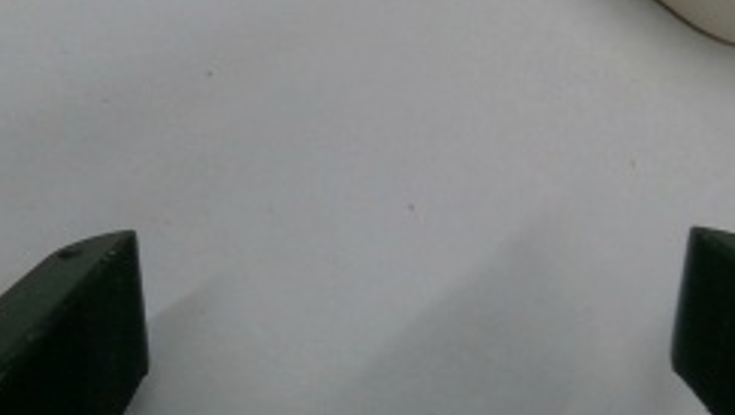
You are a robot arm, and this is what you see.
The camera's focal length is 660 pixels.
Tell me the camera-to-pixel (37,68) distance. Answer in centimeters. 13.1 cm
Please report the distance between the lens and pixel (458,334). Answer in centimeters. 11.5 cm
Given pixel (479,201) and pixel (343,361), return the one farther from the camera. pixel (479,201)
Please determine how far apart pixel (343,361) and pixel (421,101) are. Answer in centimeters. 6.1 cm
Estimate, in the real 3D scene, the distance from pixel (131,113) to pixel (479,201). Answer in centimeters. 7.1 cm
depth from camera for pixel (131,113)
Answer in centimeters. 12.9 cm
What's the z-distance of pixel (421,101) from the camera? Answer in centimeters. 14.2 cm
